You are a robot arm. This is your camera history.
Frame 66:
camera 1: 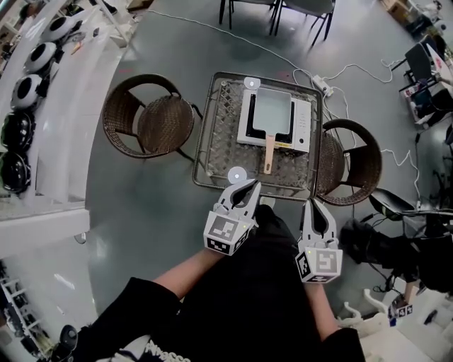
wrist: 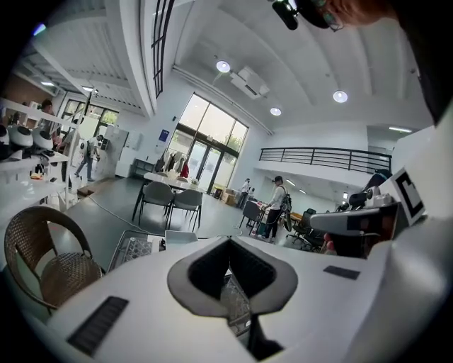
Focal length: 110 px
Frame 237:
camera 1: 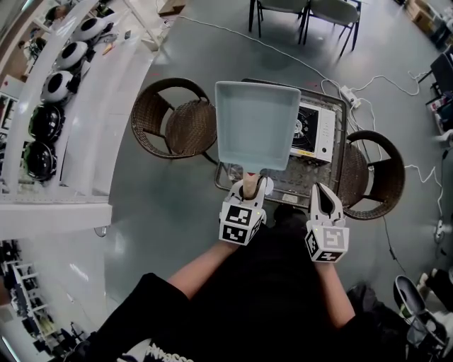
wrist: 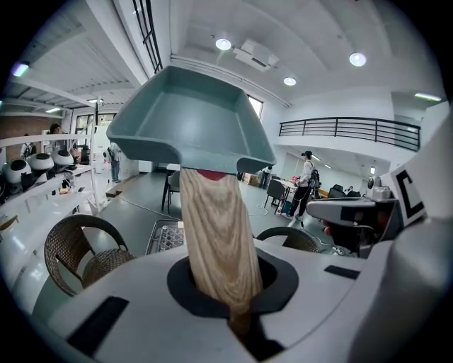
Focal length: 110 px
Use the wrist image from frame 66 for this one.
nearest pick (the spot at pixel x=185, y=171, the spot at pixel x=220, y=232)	the spot at pixel x=220, y=232
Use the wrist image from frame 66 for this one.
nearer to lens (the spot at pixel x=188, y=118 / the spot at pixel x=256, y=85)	the spot at pixel x=256, y=85
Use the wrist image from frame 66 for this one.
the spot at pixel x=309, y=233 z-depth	8 feet
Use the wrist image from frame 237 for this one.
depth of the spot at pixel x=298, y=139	14 feet
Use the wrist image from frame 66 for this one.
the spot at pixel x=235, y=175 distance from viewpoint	19 feet
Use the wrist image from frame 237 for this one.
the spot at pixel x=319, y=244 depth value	5 feet
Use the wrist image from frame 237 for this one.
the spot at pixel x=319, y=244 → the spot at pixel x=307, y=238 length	5 feet
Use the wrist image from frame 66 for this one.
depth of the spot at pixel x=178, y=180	7 feet
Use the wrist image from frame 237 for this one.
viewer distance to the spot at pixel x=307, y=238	2 feet
